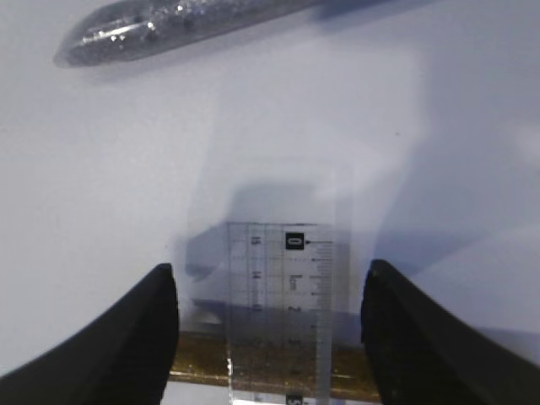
The colored glue pens near <254, 359> appears at a camera distance of 12 centimetres.
The left/right displacement of the silver glitter glue near <178, 25> relative to the tool tip is 2 centimetres left.
